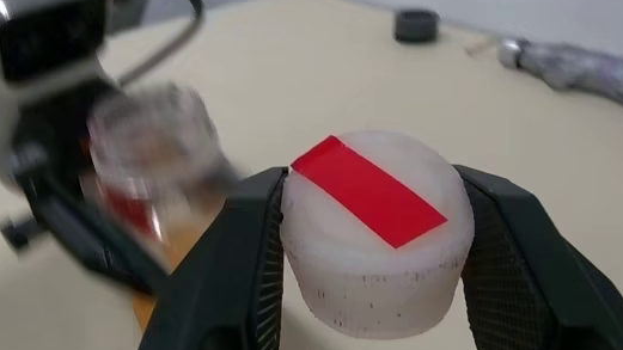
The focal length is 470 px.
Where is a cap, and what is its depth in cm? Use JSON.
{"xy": [376, 228], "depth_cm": 8.0}
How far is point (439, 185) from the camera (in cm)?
8.6
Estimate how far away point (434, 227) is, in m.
0.079
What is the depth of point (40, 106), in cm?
19.3
